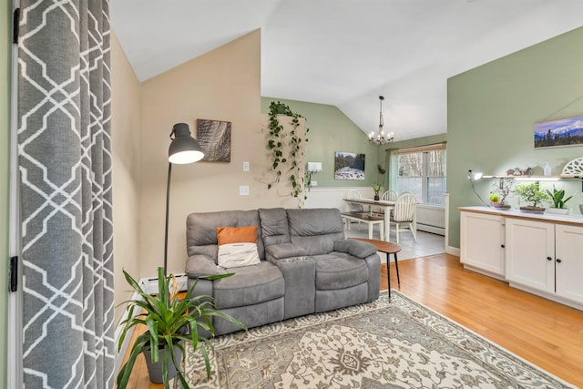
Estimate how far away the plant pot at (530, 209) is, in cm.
314.3
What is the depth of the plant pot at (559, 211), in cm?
301.3
